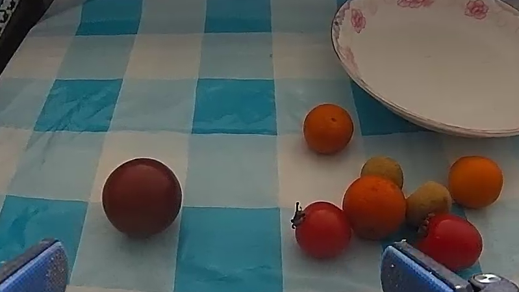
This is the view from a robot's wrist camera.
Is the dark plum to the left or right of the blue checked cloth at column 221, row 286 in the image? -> left
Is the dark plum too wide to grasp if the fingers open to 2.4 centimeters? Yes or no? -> yes
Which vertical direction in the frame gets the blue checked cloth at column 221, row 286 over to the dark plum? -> up
